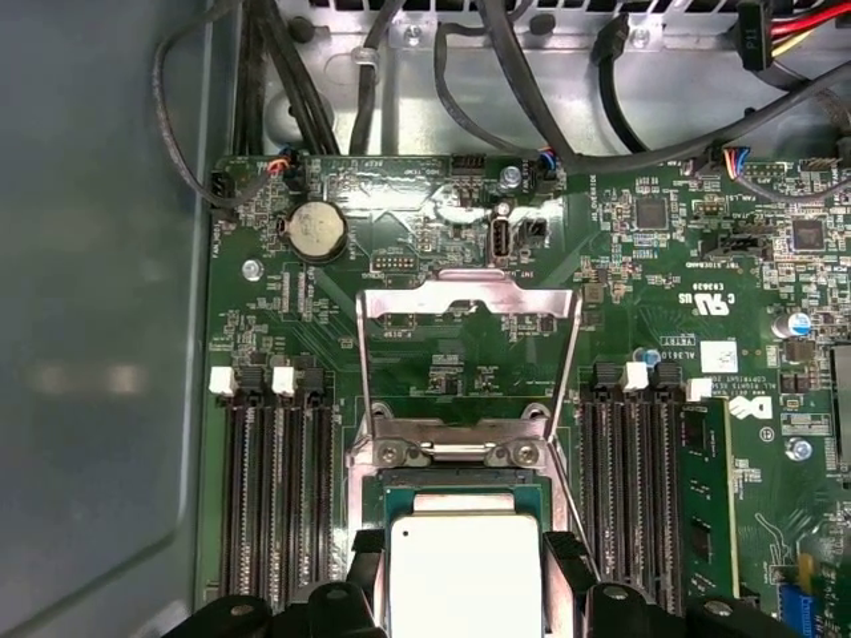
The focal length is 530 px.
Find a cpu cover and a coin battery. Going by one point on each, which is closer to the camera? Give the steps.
Cpu cover: pixel (468, 286), depth: about 13.9 cm
Coin battery: pixel (317, 230), depth: about 18.6 cm
Depths: 13.9 < 18.6
Closer to the camera: cpu cover
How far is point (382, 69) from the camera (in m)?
0.214
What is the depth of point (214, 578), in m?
0.178
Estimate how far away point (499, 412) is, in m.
0.185
